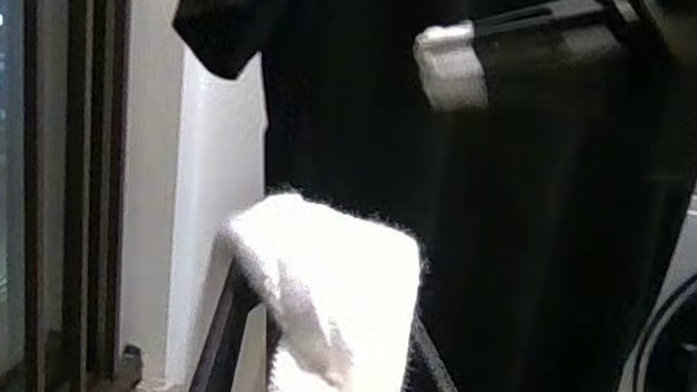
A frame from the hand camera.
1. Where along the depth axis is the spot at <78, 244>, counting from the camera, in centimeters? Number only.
108.6
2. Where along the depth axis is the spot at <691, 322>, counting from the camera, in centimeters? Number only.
127.2
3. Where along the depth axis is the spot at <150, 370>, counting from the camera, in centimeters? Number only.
131.1
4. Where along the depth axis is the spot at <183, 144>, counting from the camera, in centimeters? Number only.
120.2
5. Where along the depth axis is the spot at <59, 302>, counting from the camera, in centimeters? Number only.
107.9
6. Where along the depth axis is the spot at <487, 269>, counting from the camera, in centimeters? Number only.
66.9
